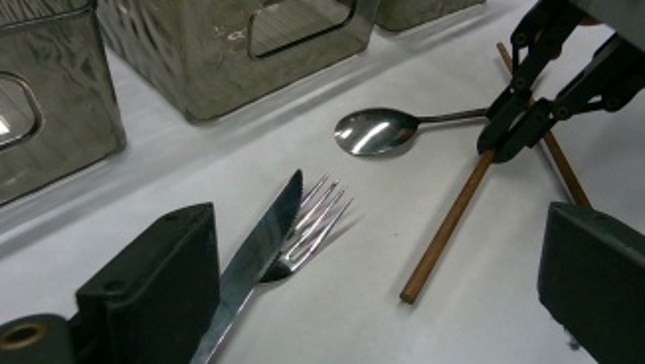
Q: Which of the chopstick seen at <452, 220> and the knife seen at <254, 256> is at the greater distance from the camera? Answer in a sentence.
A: Of the chopstick seen at <452, 220> and the knife seen at <254, 256>, the more distant from the viewpoint is the chopstick.
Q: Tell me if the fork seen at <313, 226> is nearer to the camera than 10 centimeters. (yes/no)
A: No.
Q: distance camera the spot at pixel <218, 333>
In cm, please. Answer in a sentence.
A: Relative to the camera, the spot at pixel <218, 333> sits at a depth of 16.0 centimeters.
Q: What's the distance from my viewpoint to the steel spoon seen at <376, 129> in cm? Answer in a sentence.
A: Relative to the camera, the steel spoon seen at <376, 129> sits at a depth of 25.8 centimeters.
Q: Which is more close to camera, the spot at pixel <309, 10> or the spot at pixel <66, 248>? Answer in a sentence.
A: In this photo, of the spot at pixel <309, 10> and the spot at pixel <66, 248>, the one closer to the camera is the spot at pixel <66, 248>.
